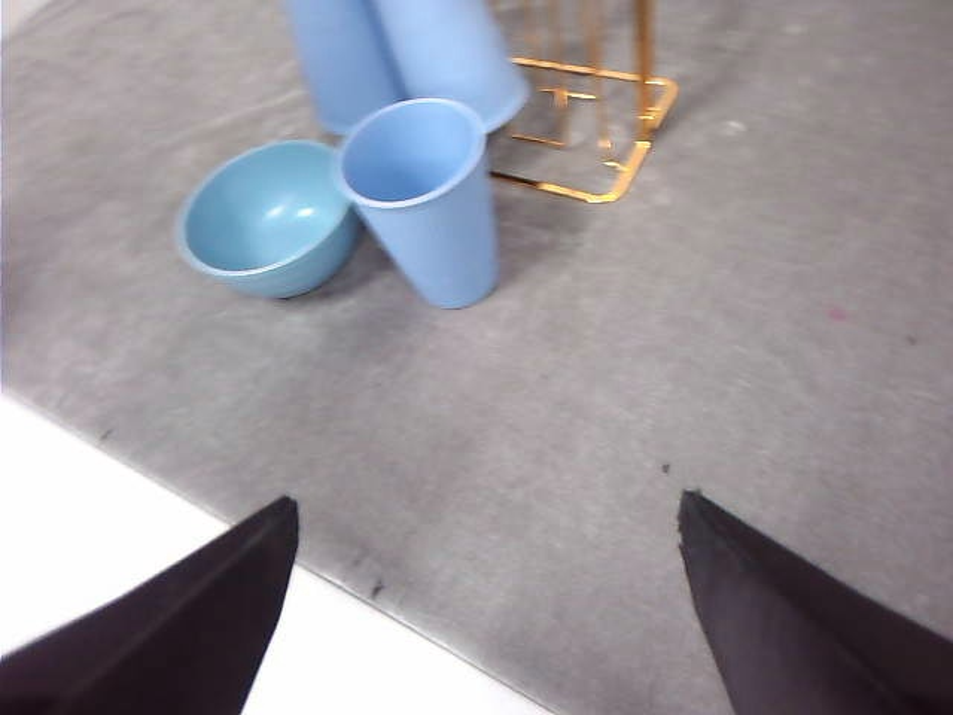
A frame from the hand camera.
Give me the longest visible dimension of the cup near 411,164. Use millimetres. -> 118 millimetres end to end.
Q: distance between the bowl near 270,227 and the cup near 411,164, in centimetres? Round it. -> Around 15 centimetres.
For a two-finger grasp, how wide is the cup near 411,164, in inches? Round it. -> I'd put it at 3 inches.
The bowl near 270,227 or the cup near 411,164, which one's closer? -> Closer: the cup
